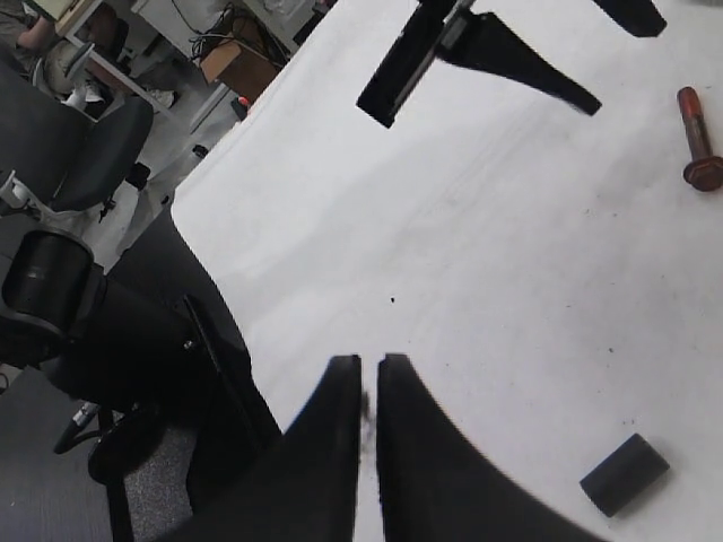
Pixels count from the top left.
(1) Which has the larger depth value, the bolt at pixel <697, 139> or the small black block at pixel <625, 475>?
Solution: bolt
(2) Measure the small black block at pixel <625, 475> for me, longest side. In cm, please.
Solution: 3.4
